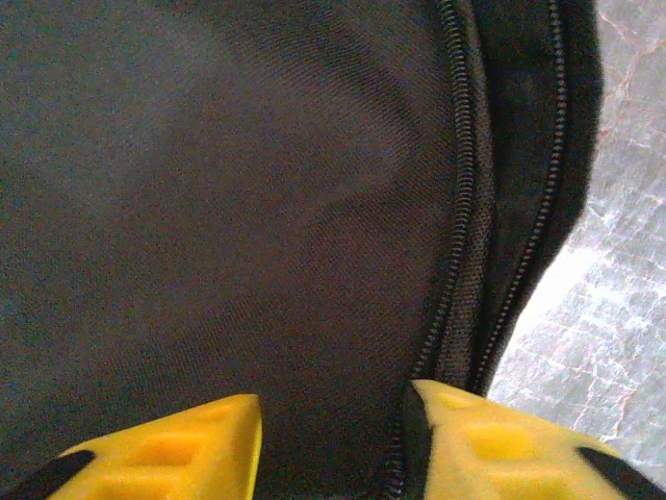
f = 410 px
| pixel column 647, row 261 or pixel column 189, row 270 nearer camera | Pixel column 189, row 270 |
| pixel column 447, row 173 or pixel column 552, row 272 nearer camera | Pixel column 447, row 173 |
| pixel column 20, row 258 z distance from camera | 0.12 m |
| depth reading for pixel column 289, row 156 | 0.12 m |
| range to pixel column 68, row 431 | 0.12 m |
